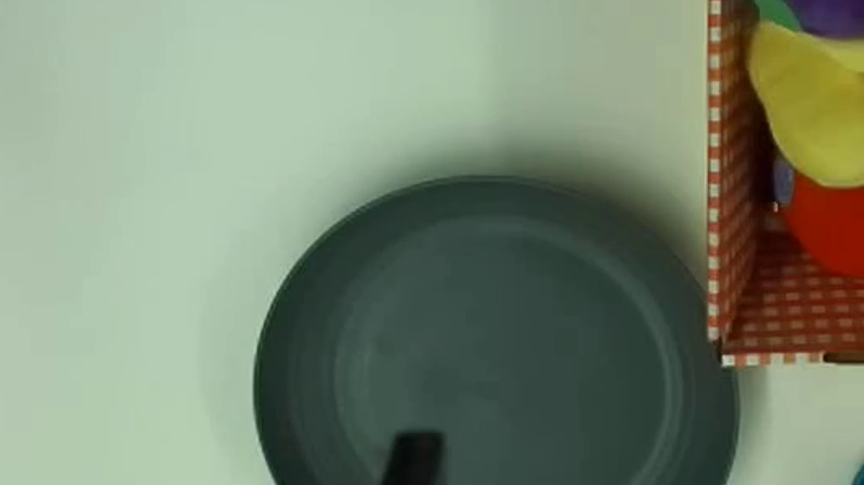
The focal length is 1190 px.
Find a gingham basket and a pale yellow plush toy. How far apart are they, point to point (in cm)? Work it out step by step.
Gingham basket: pixel (789, 313), depth ≈ 54.8 cm
Pale yellow plush toy: pixel (819, 77), depth ≈ 47.3 cm
Gap in the image plane ≈ 9.3 cm
Depth gap = 54.8 − 47.3 = 7.5 cm
Straight-line distance = √(gap in the image plane² + depth gap²) = √(9.3² + 7.5²) = 11.9 cm
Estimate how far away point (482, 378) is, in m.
0.64
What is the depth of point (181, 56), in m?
0.60
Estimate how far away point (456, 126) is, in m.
0.60
